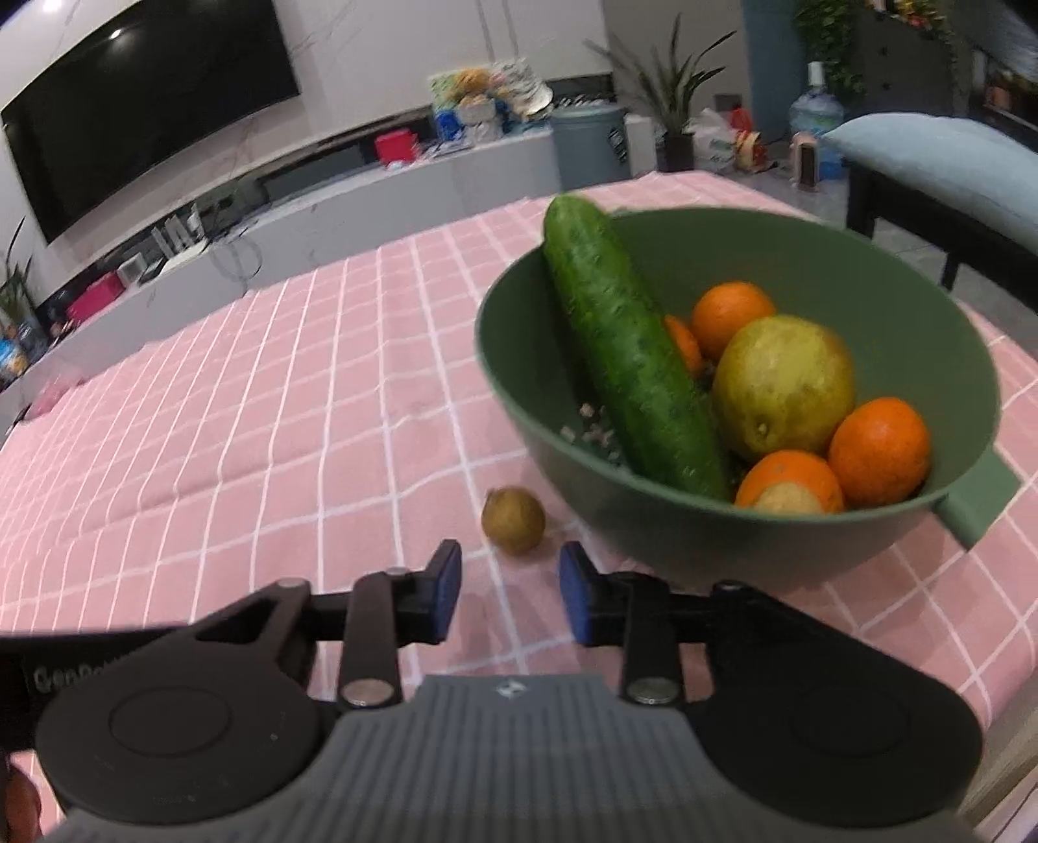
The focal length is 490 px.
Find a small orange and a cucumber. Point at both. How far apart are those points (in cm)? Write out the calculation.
Small orange: at (730, 305), depth ~ 20.5 cm
Cucumber: at (657, 411), depth ~ 16.4 cm
Gap in the image plane ~ 7.3 cm
Depth gap = 20.5 - 16.4 = 4.1 cm
Total distance = sqrt(gap in the image plane**2 + depth gap**2) = sqrt(7.3**2 + 4.1**2) = 8.4 cm
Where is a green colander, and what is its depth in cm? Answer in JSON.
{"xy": [913, 346], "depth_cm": 15.3}
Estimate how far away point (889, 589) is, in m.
0.140
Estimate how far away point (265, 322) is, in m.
0.428
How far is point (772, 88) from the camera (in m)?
1.650
